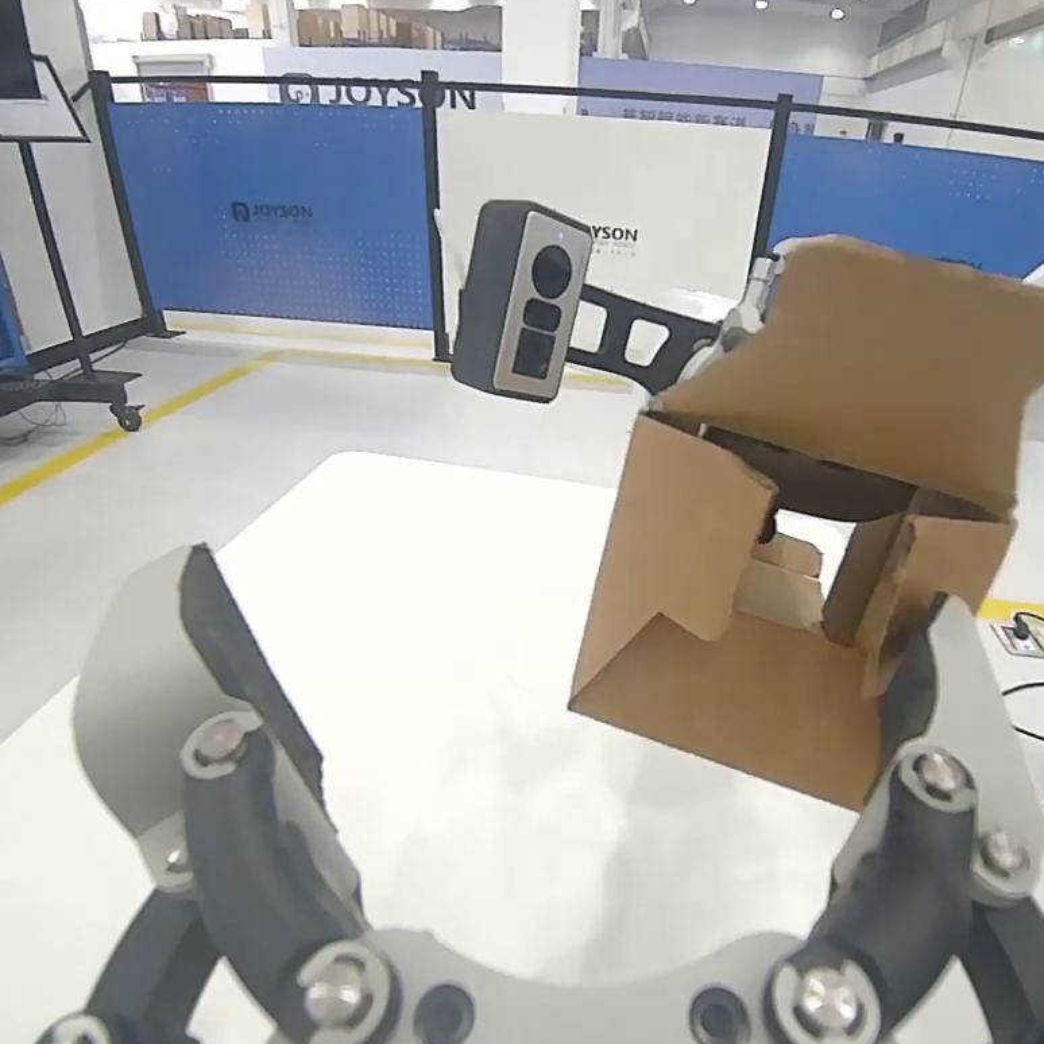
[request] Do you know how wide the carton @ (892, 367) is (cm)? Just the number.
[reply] 7.7
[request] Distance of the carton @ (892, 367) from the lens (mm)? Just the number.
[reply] 92
